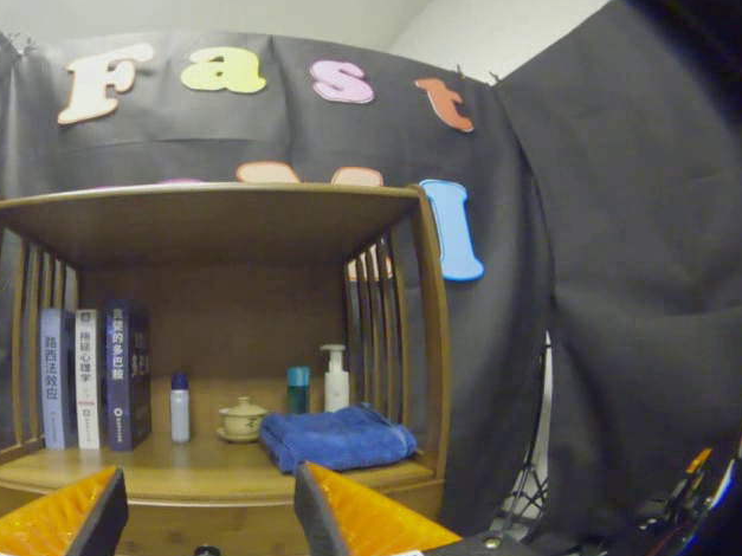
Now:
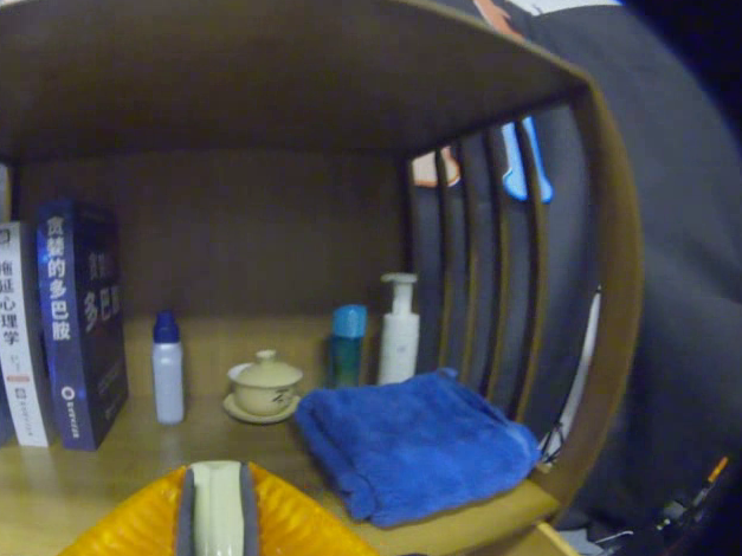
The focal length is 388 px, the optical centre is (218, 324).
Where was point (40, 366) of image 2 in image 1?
[101, 396]
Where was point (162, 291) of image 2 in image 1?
[177, 362]
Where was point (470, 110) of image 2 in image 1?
[365, 231]
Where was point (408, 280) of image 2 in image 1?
[339, 349]
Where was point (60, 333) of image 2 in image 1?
[117, 375]
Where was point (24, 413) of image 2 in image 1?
[87, 426]
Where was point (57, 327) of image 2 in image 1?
[115, 371]
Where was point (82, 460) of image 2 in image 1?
[121, 457]
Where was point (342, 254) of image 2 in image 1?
[299, 334]
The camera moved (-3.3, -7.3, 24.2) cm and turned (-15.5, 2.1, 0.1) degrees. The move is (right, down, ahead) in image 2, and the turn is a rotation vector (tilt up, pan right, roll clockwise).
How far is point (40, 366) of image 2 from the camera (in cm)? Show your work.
Same point in image 1: (101, 396)
Lens distortion: too large to triangulate
Depth by eye ≈ 34.5 cm
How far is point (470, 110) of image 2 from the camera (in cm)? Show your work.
Same point in image 1: (365, 231)
Lens distortion: too large to triangulate
Depth by eye ≈ 25.5 cm
